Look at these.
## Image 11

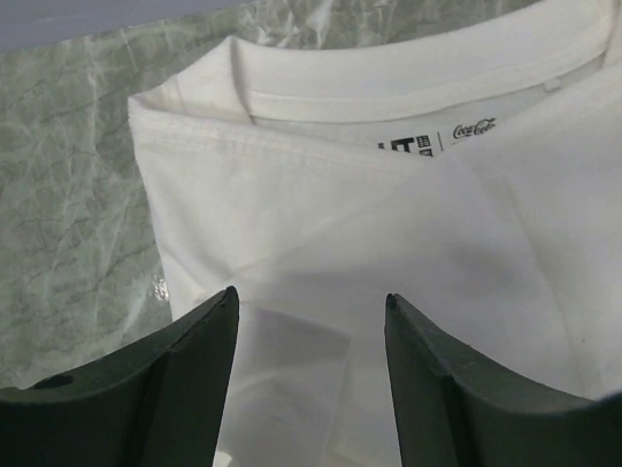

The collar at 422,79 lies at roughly 180 millimetres from the camera.
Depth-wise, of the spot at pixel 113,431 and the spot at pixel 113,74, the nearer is the spot at pixel 113,431.
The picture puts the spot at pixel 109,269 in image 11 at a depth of 195 millimetres.
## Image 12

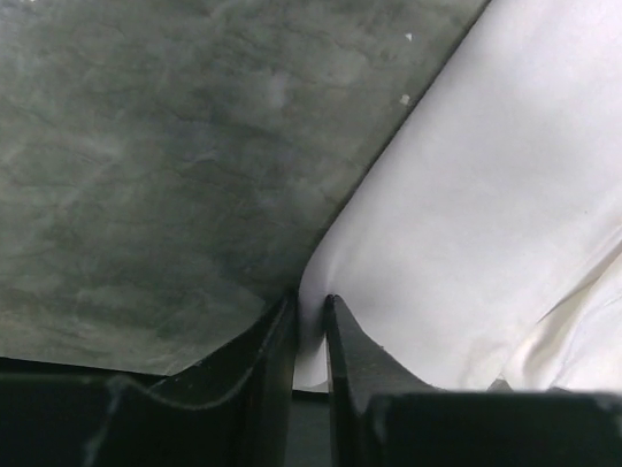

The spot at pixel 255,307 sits 147 millimetres from the camera.
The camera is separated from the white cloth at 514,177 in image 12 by 141 millimetres.
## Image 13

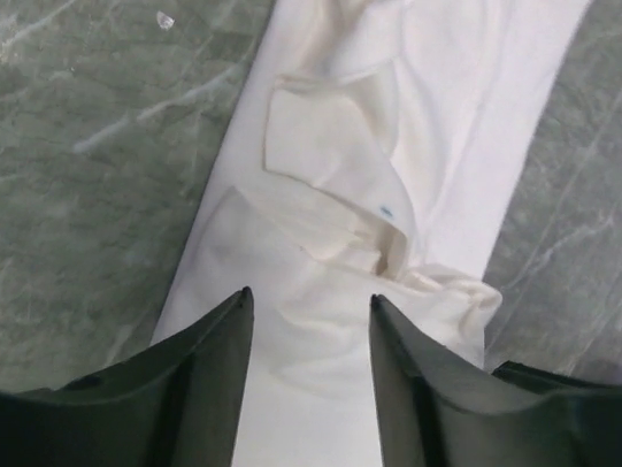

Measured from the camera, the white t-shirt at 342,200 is 262 millimetres away.
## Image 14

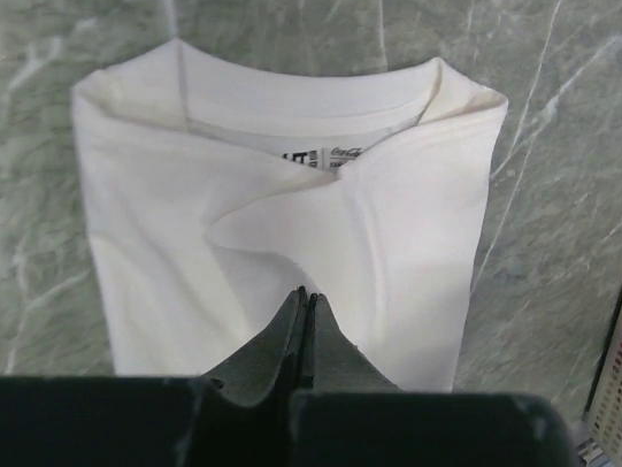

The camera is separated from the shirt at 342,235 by 271 millimetres.
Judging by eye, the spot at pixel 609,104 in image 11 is 169 millimetres from the camera.
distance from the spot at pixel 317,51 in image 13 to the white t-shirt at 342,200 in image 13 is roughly 82 millimetres
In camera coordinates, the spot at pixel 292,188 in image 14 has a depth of 246 millimetres.
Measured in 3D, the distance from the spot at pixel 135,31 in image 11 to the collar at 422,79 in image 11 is 123 millimetres.
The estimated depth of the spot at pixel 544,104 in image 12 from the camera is 128 millimetres.
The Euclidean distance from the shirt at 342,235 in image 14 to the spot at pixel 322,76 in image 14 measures 91 millimetres.
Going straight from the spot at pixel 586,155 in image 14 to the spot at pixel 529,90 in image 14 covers 102 millimetres.
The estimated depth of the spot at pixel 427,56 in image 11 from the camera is 180 millimetres.
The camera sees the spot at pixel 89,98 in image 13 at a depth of 187 millimetres.
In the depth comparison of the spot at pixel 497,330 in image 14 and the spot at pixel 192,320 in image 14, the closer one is the spot at pixel 192,320 in image 14.
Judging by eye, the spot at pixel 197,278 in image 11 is 188 millimetres from the camera.
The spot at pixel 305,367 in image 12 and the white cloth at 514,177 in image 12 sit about 97 millimetres from each other.
